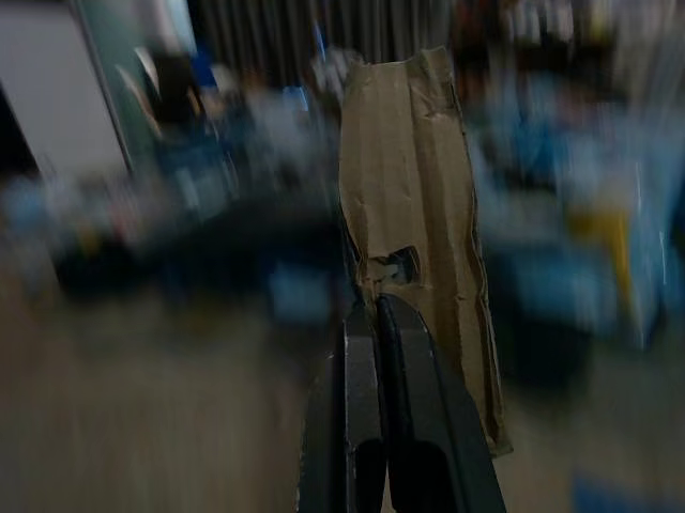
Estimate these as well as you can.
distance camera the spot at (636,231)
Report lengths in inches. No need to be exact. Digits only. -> 9
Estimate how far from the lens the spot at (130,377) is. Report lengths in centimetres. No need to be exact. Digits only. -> 28
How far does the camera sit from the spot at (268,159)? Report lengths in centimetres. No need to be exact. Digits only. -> 40
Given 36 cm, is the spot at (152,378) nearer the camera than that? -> Yes
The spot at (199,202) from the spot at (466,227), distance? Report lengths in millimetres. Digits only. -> 274
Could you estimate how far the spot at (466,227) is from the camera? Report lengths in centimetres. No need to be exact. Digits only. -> 13
